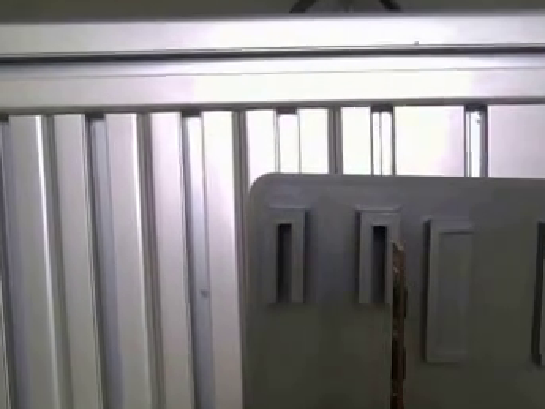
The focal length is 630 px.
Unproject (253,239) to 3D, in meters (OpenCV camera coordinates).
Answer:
(-0.007, 0.014, 0.253)

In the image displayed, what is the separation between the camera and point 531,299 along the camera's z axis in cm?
24.6

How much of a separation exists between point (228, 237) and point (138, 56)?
8.3 centimetres

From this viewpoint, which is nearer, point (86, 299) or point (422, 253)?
point (422, 253)

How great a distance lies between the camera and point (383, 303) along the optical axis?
251 mm

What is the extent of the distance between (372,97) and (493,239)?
0.253ft

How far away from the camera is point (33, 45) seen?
0.891ft

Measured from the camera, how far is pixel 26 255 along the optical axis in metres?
0.275

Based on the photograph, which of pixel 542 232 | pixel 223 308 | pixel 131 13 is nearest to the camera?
pixel 542 232

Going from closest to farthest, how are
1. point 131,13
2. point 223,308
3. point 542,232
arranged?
1. point 542,232
2. point 223,308
3. point 131,13

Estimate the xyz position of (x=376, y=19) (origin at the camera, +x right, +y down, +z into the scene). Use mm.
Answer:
(43, -75, 260)

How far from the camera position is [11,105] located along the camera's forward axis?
0.898 feet

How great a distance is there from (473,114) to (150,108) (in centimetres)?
13.4

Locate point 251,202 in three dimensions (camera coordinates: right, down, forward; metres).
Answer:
(-0.008, 0.000, 0.256)

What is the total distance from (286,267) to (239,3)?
900mm

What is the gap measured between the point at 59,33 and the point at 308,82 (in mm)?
103

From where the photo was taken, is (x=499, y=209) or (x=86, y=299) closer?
(x=499, y=209)

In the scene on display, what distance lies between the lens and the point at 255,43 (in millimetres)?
264

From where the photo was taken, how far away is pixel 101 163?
0.897 feet

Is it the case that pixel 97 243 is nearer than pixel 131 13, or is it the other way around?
pixel 97 243

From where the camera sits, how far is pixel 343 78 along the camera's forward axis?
261 millimetres

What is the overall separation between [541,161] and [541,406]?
0.339 ft

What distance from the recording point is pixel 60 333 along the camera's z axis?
0.274 metres
